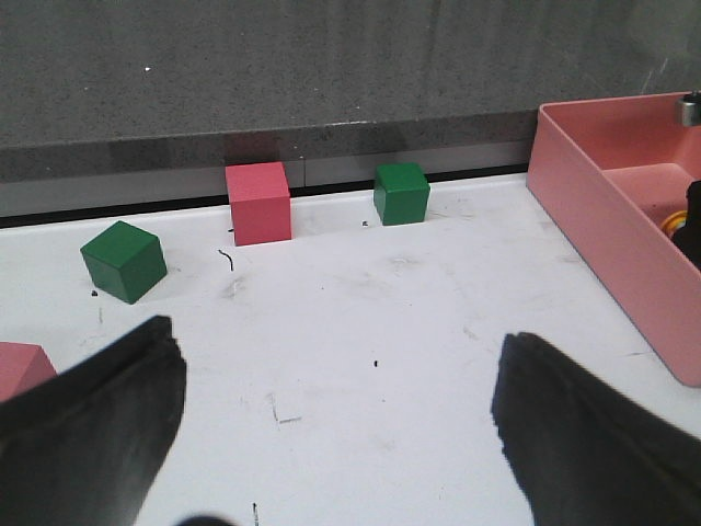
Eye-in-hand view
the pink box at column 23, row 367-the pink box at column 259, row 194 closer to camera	The pink box at column 23, row 367
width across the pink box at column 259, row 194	5.6 cm
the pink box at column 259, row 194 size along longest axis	8.1 cm
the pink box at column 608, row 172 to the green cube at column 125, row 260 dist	57.2 cm
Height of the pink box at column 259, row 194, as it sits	6.2 cm
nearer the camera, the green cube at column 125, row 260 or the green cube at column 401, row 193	The green cube at column 125, row 260
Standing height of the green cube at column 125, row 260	4.9 cm
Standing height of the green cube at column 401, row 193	5.0 cm
